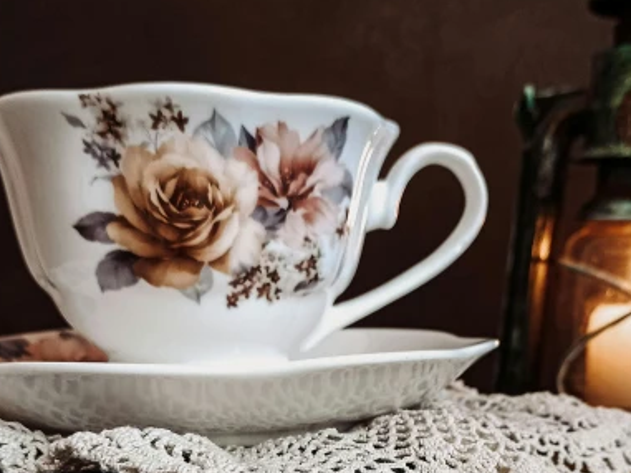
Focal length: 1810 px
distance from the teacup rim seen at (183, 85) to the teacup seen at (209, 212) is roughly 3.2 centimeters
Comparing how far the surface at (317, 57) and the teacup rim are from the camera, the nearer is the teacup rim.
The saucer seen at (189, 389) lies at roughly 41.6 centimeters from the camera.
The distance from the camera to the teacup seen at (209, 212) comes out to 44.3 centimeters.
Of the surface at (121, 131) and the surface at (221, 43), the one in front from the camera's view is the surface at (121, 131).
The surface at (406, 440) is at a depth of 44.3 centimeters.
